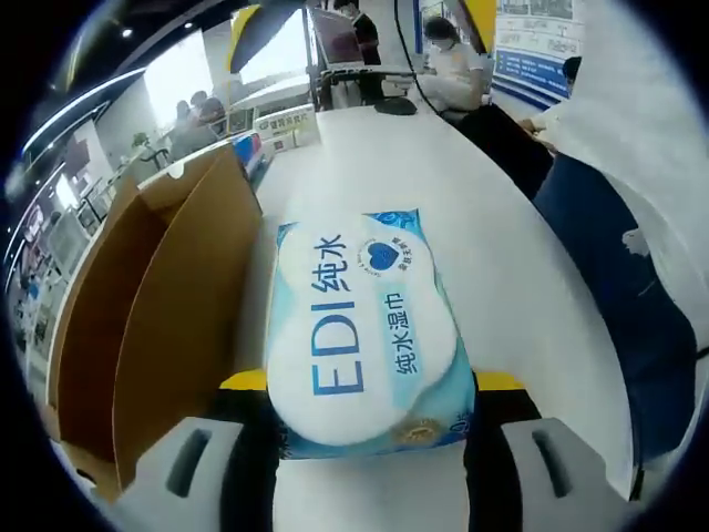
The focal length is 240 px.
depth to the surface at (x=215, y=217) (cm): 14.9
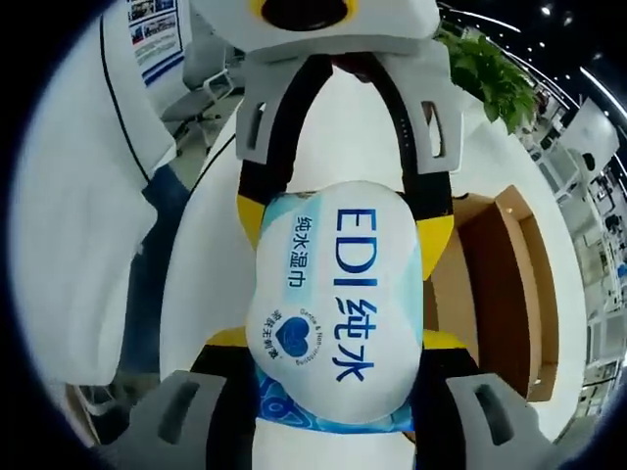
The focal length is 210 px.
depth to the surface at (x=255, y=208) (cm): 10.8
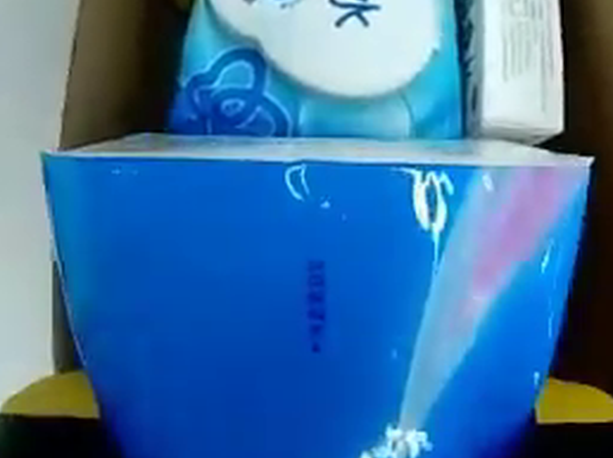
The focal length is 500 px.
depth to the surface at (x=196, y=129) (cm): 14.9
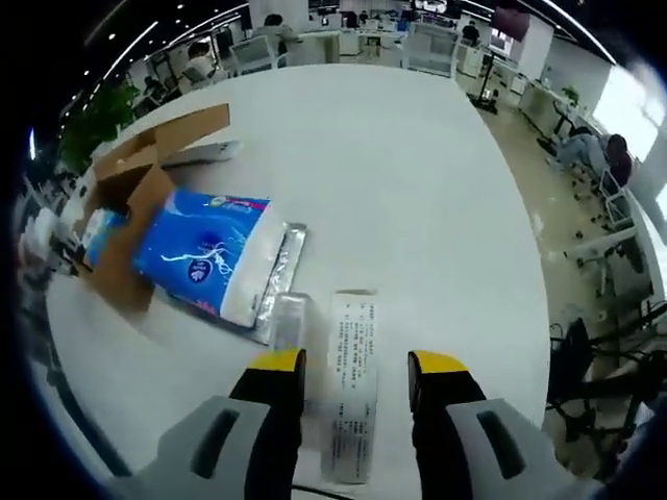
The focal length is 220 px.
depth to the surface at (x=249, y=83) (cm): 50.7
